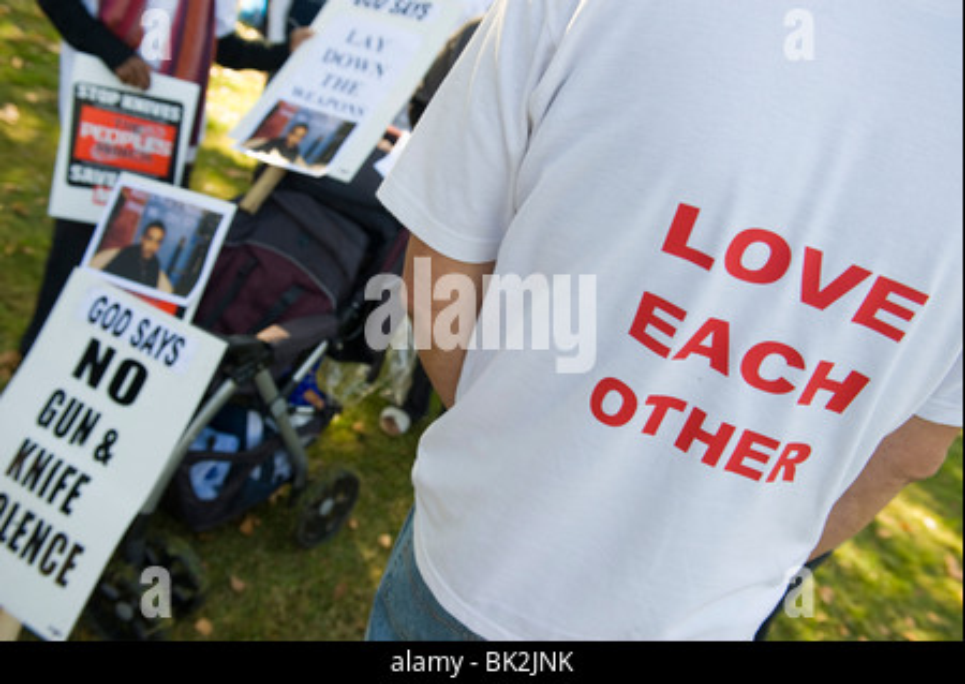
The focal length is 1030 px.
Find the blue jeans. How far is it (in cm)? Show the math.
Location: (410, 603)
Edge pixels: (399, 530), (427, 640)
Apparent size = √((427 − 399)² + (640 − 530)²) = 114 px
True size ≈ 13.9 cm
Distance = focal length × true size / apparent size = 1030 × 13.9 / 114 = 125.6 cm
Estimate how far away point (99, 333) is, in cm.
172.0
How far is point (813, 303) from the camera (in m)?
1.014
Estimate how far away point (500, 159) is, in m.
1.100
